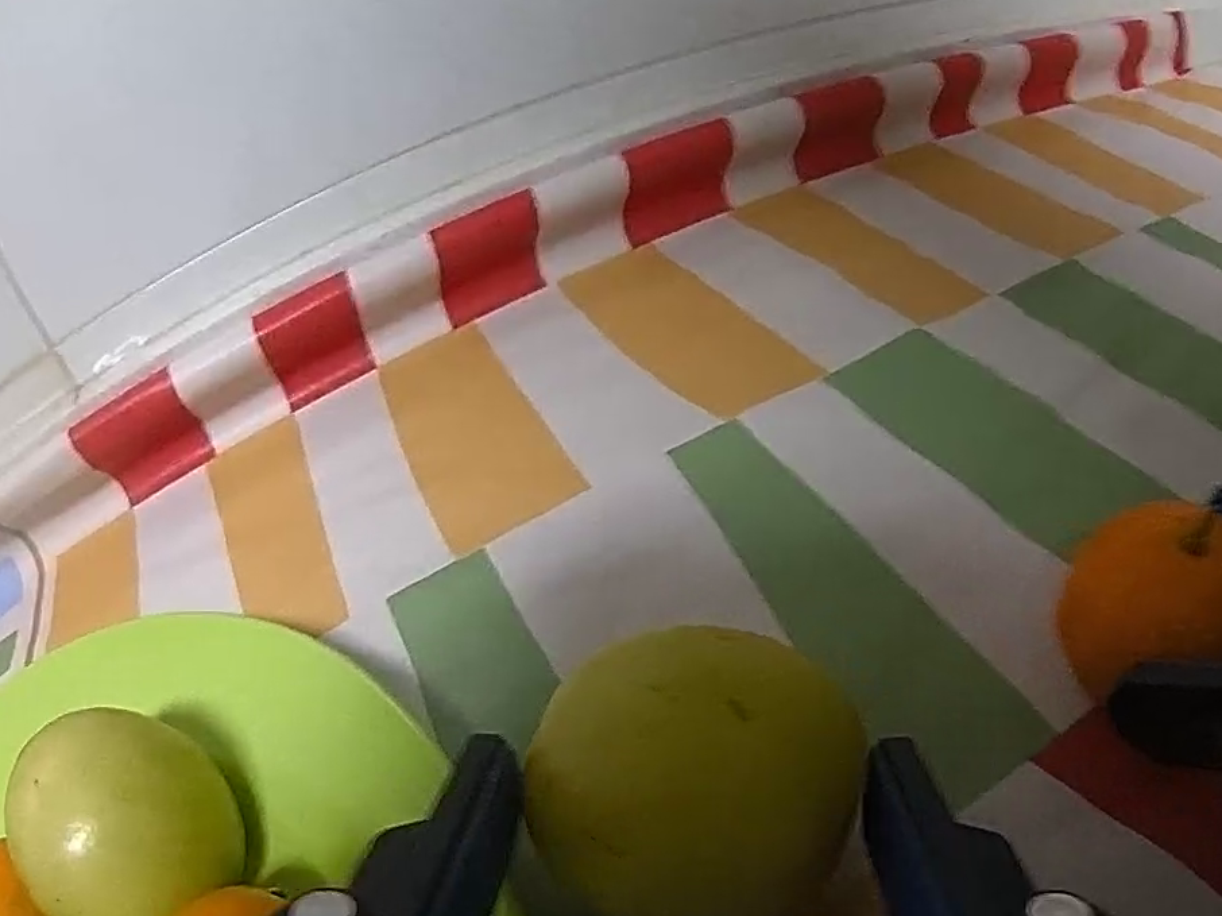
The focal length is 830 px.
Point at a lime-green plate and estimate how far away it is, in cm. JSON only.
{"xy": [328, 762], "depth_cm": 14.3}
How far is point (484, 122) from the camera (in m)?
0.26
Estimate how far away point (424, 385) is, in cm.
25.4
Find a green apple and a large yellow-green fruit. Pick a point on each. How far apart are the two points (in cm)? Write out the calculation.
Green apple: at (126, 823), depth ≈ 11.3 cm
Large yellow-green fruit: at (695, 769), depth ≈ 10.0 cm
Gap across the image ≈ 10.0 cm
Depth gap = 11.3 - 10.0 = 1.3 cm
Distance = √(gap across the image² + depth gap²) = √(10.0² + 1.3²) = 10.1 cm
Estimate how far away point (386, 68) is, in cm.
22.8
